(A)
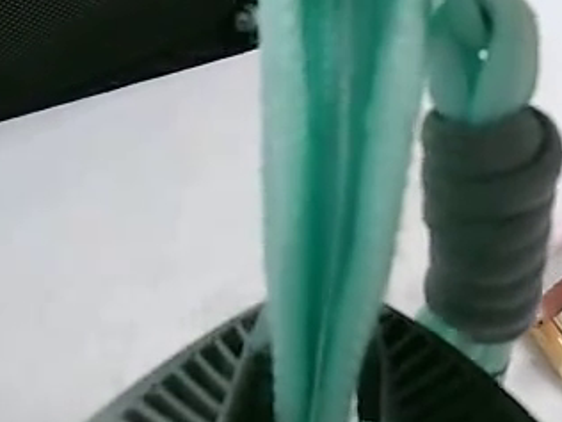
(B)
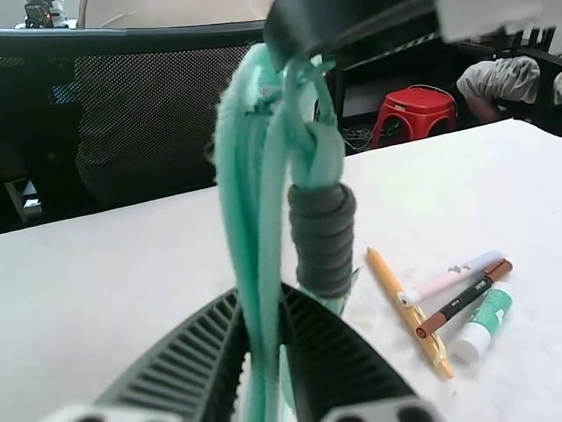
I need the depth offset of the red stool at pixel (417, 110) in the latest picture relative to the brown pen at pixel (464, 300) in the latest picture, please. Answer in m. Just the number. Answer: 1.484
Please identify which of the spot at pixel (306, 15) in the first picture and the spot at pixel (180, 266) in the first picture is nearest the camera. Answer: spot at pixel (306, 15) in the first picture
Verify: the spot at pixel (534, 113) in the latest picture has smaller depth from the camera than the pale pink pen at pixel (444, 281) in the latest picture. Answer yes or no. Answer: no
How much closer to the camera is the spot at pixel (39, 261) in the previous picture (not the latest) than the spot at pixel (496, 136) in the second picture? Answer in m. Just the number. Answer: 0.244
